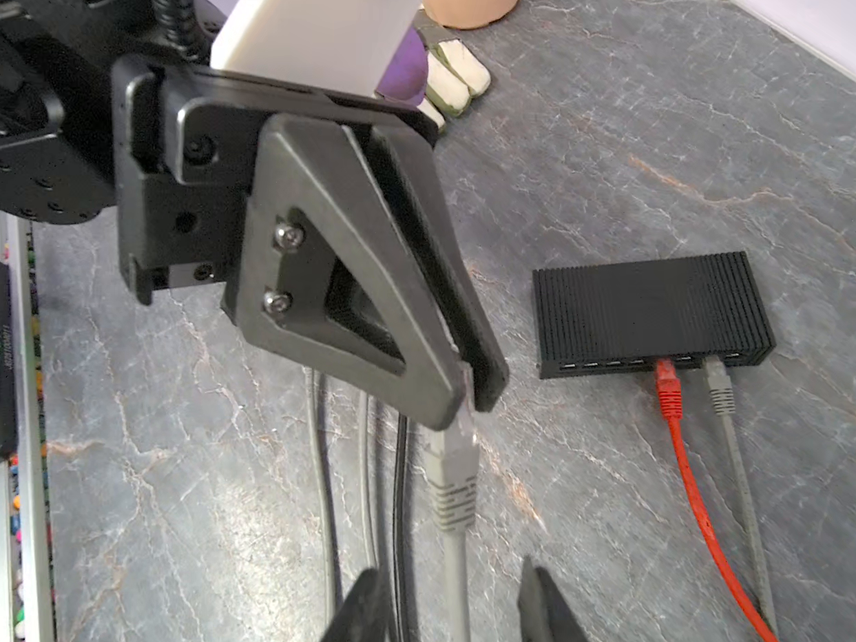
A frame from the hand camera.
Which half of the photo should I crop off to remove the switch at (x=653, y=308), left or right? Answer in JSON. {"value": "right"}
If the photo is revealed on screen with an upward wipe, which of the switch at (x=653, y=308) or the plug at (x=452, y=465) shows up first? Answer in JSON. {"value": "the plug"}
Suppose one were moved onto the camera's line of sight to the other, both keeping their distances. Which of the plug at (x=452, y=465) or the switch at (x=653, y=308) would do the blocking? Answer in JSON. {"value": "the plug"}
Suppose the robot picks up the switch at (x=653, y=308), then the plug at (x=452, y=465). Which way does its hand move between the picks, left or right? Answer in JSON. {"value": "left"}
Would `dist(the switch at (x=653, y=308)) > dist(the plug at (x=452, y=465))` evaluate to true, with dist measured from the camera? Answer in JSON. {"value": "yes"}
